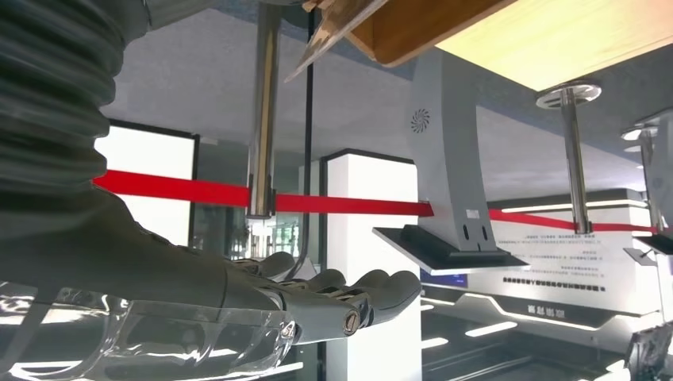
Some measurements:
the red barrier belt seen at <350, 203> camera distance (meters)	1.02
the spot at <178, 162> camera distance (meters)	2.88
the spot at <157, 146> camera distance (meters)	2.78
